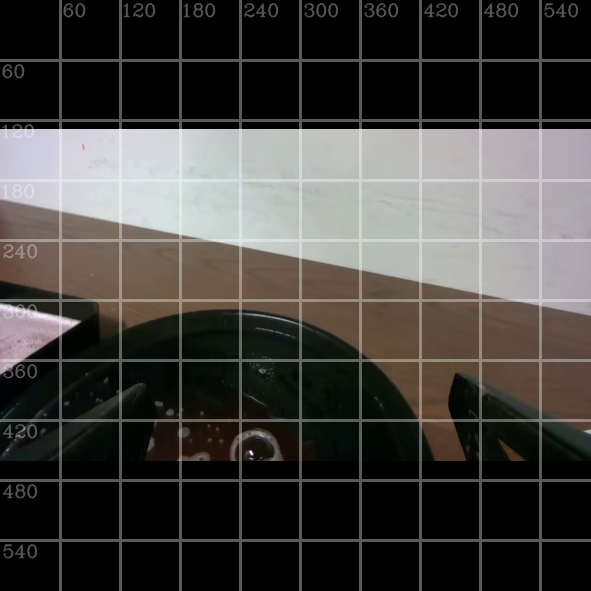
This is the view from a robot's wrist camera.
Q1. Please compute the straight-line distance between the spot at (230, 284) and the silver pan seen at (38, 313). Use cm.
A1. 25.4

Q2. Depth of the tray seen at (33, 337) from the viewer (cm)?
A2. 33.8

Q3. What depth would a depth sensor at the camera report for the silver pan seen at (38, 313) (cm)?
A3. 37.2

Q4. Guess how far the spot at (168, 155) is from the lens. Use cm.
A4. 60.1

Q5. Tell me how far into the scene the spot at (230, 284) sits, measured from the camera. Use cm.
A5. 50.1

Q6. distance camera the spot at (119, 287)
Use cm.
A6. 46.1

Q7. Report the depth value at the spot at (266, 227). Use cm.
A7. 60.9

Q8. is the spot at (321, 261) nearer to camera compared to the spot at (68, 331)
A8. No

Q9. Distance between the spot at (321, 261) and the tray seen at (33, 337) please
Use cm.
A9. 46.1

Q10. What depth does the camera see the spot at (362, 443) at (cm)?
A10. 26.6

